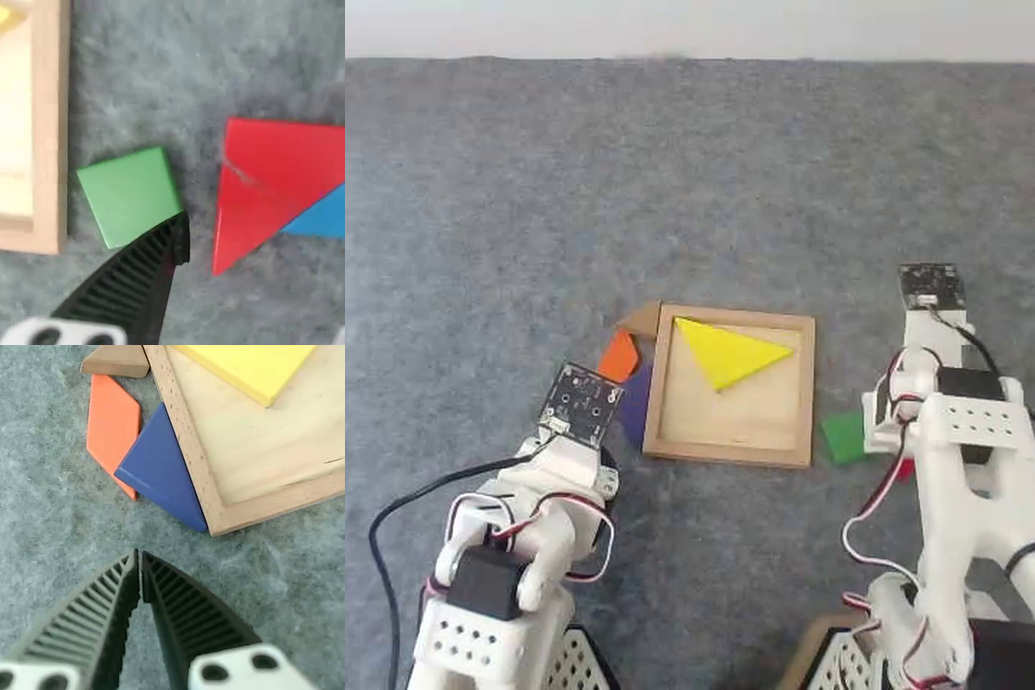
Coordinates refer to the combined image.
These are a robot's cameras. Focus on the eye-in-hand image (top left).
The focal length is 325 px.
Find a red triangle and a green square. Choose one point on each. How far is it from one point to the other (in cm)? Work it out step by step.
Red triangle: at (280, 176), depth ≈ 12.7 cm
Green square: at (128, 195), depth ≈ 13.4 cm
Difference across the image ≈ 6.1 cm
Depth difference = 13.4 - 12.7 = 0.7 cm
Straight-line distance = √(difference across the image² + depth difference²) = √(6.1² + 0.7²) = 6.1 cm
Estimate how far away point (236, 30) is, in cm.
12.6
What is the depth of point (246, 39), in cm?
12.7
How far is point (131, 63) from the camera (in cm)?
13.1
